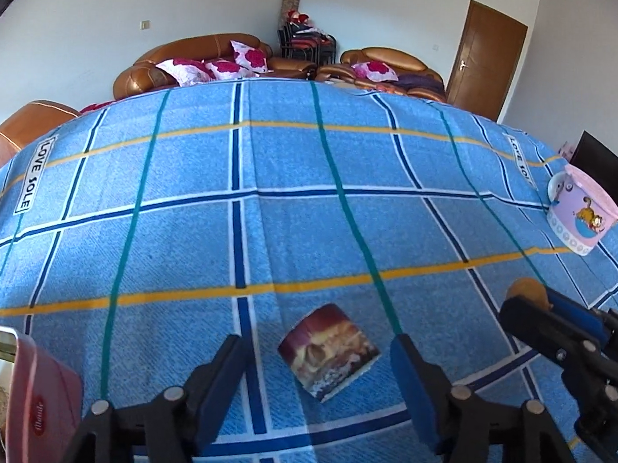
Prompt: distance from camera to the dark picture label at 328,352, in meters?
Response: Roughly 0.096 meters

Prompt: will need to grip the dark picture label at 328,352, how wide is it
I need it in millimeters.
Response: Roughly 32 millimeters

